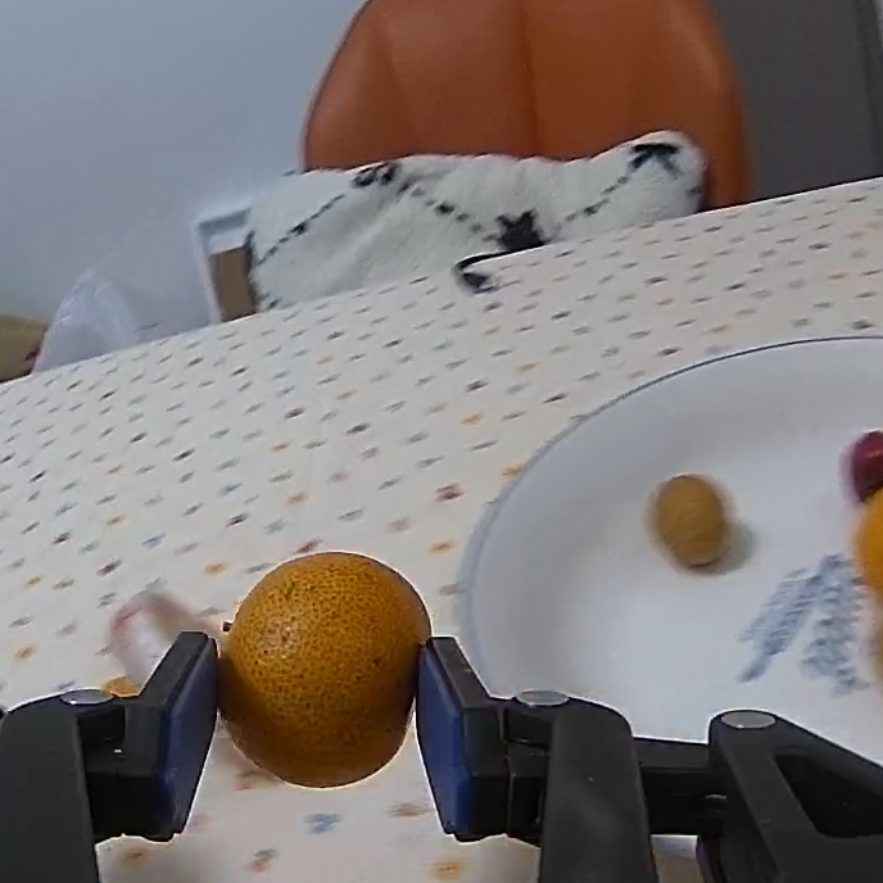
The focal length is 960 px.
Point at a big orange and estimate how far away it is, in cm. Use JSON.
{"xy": [320, 652], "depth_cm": 13.5}
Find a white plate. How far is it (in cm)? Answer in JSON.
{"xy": [569, 600], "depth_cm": 25.9}
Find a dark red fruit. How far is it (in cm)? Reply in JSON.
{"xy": [875, 461], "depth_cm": 25.0}
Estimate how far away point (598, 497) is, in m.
0.283
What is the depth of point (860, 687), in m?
0.208
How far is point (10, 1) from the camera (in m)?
1.659
